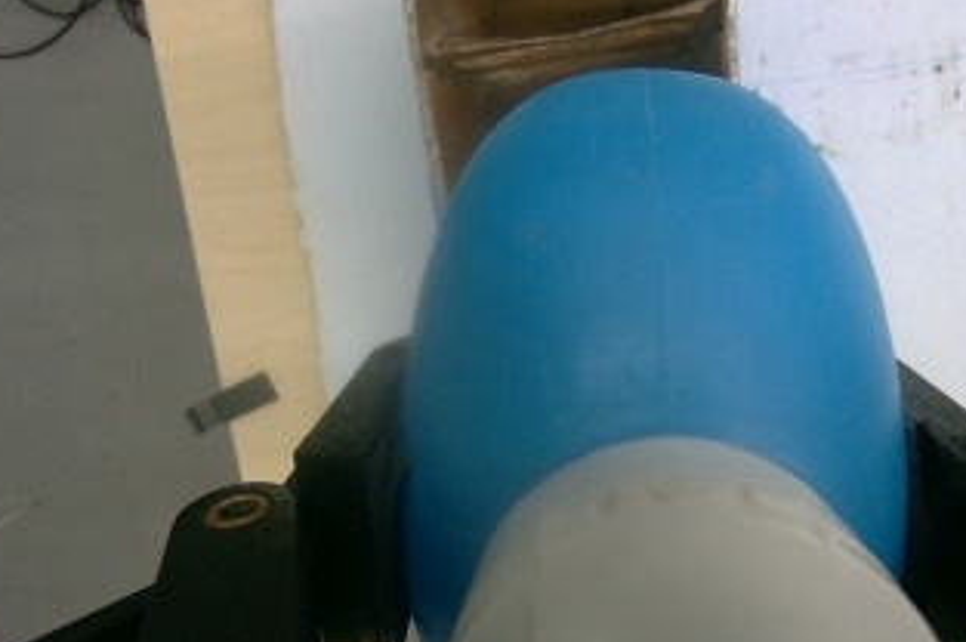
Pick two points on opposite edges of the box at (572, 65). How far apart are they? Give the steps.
Physical span ≈ 10.4 cm
Opposite edges: (419, 87), (731, 43)
Span in pixels = √((731 − 419)² + (87 − 43)²) = 315 px
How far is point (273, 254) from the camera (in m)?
0.431
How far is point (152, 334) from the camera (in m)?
1.147
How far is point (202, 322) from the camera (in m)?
1.131
